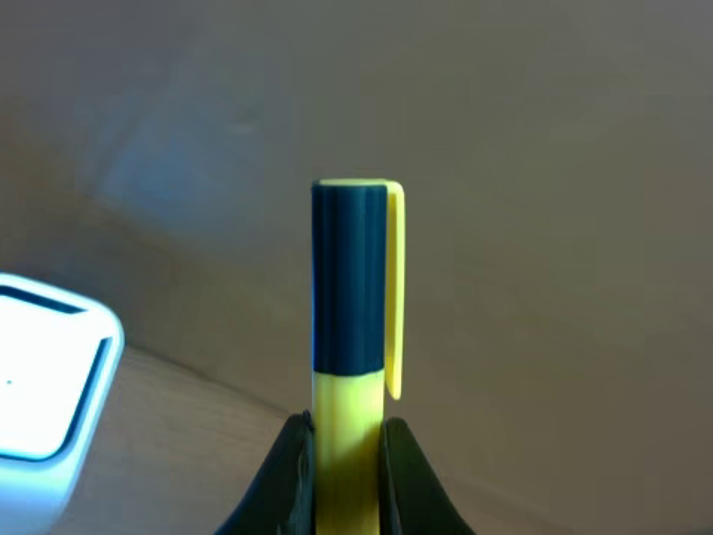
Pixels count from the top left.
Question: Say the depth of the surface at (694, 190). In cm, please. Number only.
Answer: 27.5

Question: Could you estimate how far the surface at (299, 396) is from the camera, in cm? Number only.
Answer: 44.9

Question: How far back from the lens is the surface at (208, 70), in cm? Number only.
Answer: 24.3

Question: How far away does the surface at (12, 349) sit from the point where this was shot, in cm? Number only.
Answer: 26.3

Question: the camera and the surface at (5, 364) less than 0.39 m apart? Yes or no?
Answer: Yes.

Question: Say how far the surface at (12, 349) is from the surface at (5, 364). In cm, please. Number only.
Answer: 0.9

